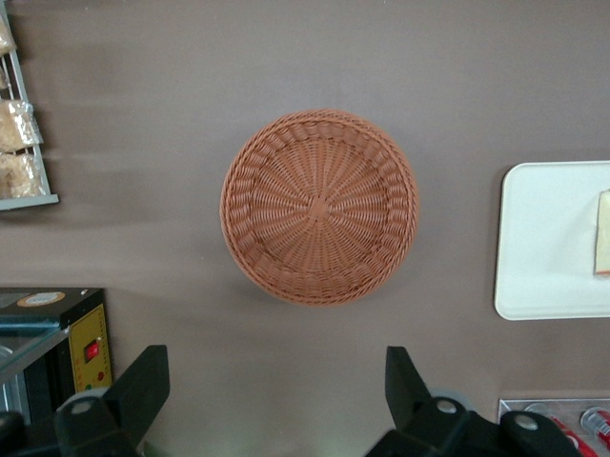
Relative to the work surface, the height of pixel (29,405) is 13.8 centimetres.
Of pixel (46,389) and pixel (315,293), pixel (315,293) is lower.
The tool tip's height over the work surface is 44.6 centimetres.
